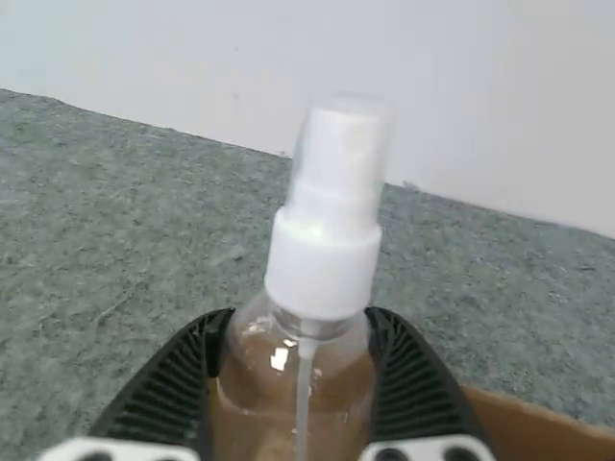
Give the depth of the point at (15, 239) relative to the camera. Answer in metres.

The camera is 0.259 m from the point at (15, 239).

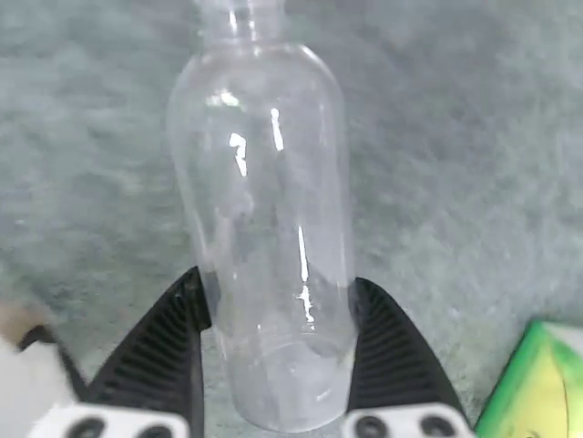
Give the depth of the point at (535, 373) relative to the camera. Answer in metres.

The camera is 0.239 m from the point at (535, 373).

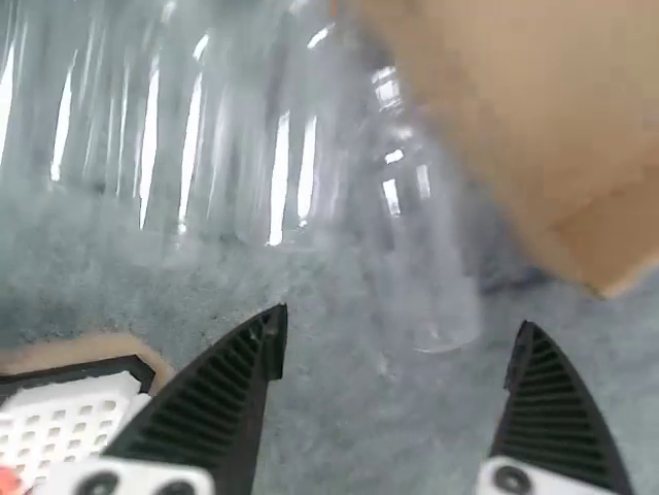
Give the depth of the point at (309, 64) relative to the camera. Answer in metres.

The camera is 0.189 m from the point at (309, 64).

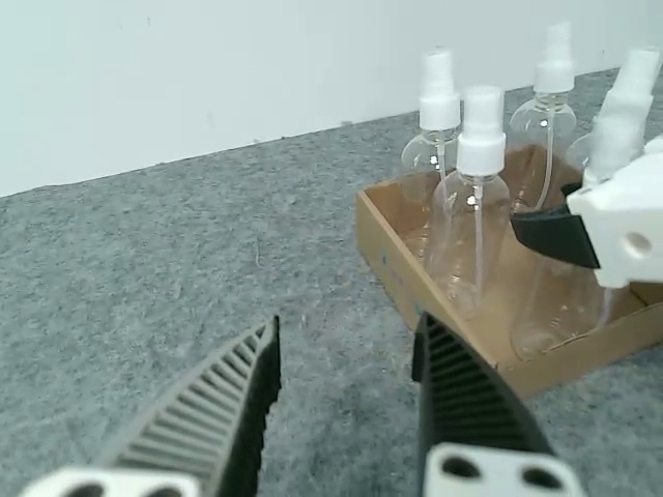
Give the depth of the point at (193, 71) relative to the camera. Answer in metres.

The camera is 0.390 m from the point at (193, 71).

